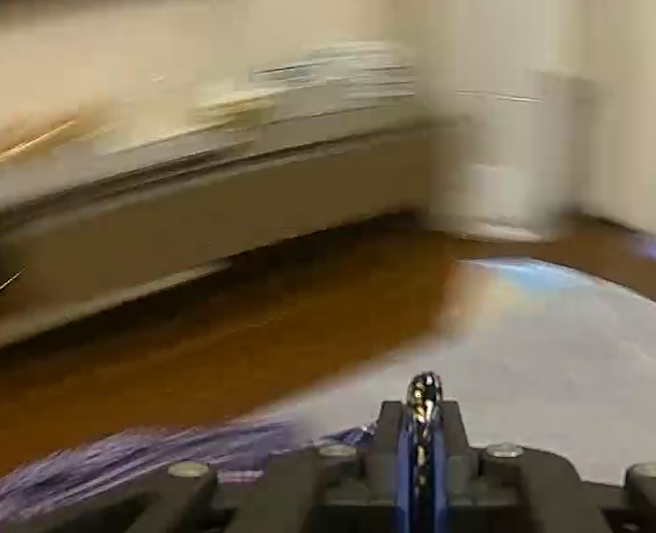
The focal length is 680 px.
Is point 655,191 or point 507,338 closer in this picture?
point 507,338

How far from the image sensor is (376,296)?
5.036 ft

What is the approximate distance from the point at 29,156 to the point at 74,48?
0.298m

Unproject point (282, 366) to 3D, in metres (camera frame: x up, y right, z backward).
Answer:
(-0.194, -0.091, -1.314)

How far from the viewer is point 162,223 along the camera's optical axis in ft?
4.717

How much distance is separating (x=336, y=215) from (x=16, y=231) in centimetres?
75.2

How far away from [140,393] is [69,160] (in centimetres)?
52.4

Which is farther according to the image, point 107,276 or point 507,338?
point 107,276

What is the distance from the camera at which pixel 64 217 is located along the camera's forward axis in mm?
1328

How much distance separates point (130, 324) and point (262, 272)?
0.355m

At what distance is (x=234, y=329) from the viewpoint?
144.3cm

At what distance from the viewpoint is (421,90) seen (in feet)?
5.660

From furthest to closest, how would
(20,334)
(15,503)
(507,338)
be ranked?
(20,334)
(507,338)
(15,503)

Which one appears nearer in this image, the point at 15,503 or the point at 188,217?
the point at 15,503

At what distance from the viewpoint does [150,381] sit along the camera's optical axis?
1288 mm

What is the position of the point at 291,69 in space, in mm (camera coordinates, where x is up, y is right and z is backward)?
(496, -99, -1672)

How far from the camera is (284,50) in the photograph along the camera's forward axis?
174.9 centimetres

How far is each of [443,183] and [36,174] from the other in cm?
102.5

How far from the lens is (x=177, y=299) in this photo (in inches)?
61.44

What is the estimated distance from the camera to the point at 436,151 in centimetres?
171.6

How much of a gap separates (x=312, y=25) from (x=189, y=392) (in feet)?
3.402

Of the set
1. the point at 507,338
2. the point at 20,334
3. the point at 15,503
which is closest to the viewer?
the point at 15,503

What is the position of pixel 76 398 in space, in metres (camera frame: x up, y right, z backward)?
(-0.255, -0.498, -1.253)
